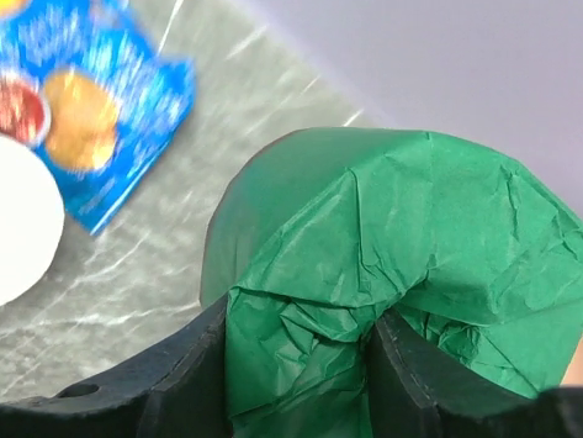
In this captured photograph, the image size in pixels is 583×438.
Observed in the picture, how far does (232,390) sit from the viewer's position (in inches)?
4.50

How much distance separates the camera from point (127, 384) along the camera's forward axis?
0.078 m

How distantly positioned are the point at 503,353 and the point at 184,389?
0.319 ft

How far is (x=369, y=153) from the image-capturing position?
0.119 metres

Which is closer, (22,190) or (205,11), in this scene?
(22,190)

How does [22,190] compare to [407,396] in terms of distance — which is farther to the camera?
[22,190]

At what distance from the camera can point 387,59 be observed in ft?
1.762

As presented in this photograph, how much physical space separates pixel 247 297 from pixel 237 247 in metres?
0.022

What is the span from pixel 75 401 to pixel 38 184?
0.928 feet

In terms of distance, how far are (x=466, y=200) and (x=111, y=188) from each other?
14.04 inches

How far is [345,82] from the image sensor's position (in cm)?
59.3

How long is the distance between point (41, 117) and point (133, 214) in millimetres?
106

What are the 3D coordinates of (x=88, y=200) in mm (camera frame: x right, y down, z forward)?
(-169, -15, 414)

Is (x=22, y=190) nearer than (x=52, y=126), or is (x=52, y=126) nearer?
(x=22, y=190)

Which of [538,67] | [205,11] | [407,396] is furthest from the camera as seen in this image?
[205,11]

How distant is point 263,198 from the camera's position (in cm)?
14.2

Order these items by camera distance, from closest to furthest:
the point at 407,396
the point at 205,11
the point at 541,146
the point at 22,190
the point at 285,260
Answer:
1. the point at 407,396
2. the point at 285,260
3. the point at 22,190
4. the point at 205,11
5. the point at 541,146

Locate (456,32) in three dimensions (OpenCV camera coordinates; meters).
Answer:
(0.162, -0.182, 0.472)

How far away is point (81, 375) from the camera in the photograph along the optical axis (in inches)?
15.78

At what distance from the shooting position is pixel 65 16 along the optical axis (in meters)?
0.406

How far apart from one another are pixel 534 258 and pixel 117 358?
37.6cm

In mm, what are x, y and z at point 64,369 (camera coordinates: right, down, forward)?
(-183, 122, 395)

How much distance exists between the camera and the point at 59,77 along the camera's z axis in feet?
1.315
